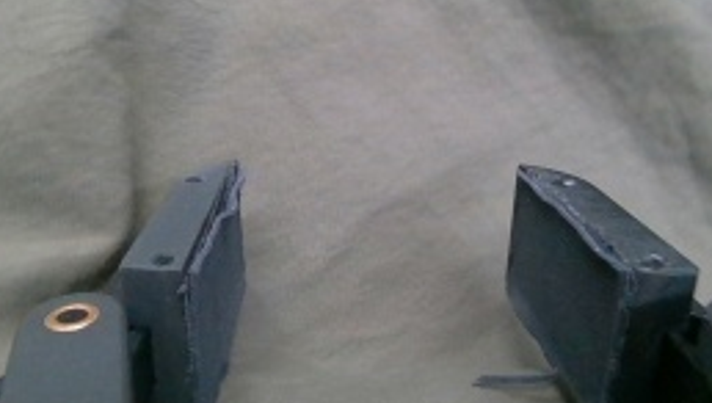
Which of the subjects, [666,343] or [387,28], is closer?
[666,343]

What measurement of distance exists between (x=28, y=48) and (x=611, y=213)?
0.135m

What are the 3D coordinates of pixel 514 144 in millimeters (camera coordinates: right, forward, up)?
(42, 162, 15)

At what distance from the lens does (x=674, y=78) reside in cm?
16.9

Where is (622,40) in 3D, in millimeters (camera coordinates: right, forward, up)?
(76, 173, 46)

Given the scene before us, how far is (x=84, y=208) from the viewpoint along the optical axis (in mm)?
129

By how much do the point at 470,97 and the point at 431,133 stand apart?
0.056 ft

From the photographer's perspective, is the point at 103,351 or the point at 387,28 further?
the point at 387,28

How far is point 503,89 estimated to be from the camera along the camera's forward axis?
6.61 inches

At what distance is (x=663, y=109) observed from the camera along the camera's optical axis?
0.551 ft

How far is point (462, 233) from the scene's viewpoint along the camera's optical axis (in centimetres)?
15.1

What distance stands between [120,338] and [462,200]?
0.103 metres

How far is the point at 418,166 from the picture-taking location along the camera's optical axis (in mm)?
154

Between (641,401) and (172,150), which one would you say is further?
(172,150)

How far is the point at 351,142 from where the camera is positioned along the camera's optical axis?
0.503 feet

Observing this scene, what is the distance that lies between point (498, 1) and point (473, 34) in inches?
0.57

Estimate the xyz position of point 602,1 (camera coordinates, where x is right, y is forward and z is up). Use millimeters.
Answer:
(71, 175, 58)

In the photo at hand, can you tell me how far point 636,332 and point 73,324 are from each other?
0.066 m

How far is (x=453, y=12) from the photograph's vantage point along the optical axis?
0.571ft

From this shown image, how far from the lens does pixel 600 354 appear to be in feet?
0.251

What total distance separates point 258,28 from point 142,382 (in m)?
0.113
